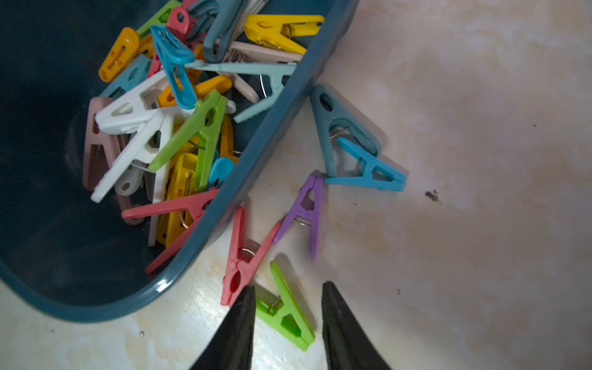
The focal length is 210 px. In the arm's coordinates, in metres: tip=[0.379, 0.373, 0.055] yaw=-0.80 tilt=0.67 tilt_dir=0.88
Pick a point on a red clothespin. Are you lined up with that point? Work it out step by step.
Red clothespin: at (241, 269)
Going straight down, the gripper lands at: (297, 278)
Error right in the picture ≈ -0.033 m
Error up in the picture ≈ 0.007 m
Picture right, in the arm's axes = (cos(yaw), sin(yaw)) = (cos(-0.80), sin(-0.80)) = (0.697, -0.717)
Picture up, in the arm's axes = (-sin(yaw), cos(yaw)) = (0.717, 0.697)
Move = error right × picture right + error up × picture up = -0.033 × (0.697, -0.717) + 0.007 × (0.717, 0.697) = (-0.018, 0.029) m
Target = tip + move = (0.379, 0.373) + (-0.018, 0.029) = (0.361, 0.402) m
Length of the move = √((-0.018)² + 0.029²) = 0.034 m
Lined up (within 0.02 m)? 0.034 ≥ 0.02, so no
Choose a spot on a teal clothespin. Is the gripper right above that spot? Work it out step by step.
Teal clothespin: at (395, 180)
Going straight down, the gripper lands at: (297, 278)
Error right in the picture ≈ 0.063 m
Error up in the picture ≈ 0.057 m
Picture right, in the arm's axes = (cos(yaw), sin(yaw)) = (cos(-0.80), sin(-0.80)) = (0.697, -0.717)
Picture up, in the arm's axes = (-sin(yaw), cos(yaw)) = (0.717, 0.697)
Move = error right × picture right + error up × picture up = 0.063 × (0.697, -0.717) + 0.057 × (0.717, 0.697) = (0.085, -0.005) m
Target = tip + move = (0.379, 0.373) + (0.085, -0.005) = (0.464, 0.368) m
Length of the move = √(0.085² + (-0.005)²) = 0.085 m
Lined up (within 0.02 m)? 0.085 ≥ 0.02, so no
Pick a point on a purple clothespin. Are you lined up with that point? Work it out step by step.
Purple clothespin: at (313, 182)
Going straight down, the gripper lands at: (297, 278)
Error right in the picture ≈ 0.011 m
Error up in the picture ≈ 0.057 m
Picture right, in the arm's axes = (cos(yaw), sin(yaw)) = (cos(-0.80), sin(-0.80)) = (0.697, -0.717)
Picture up, in the arm's axes = (-sin(yaw), cos(yaw)) = (0.717, 0.697)
Move = error right × picture right + error up × picture up = 0.011 × (0.697, -0.717) + 0.057 × (0.717, 0.697) = (0.049, 0.032) m
Target = tip + move = (0.379, 0.373) + (0.049, 0.032) = (0.428, 0.405) m
Length of the move = √(0.049² + 0.032²) = 0.059 m
Lined up (within 0.02 m)? 0.059 ≥ 0.02, so no
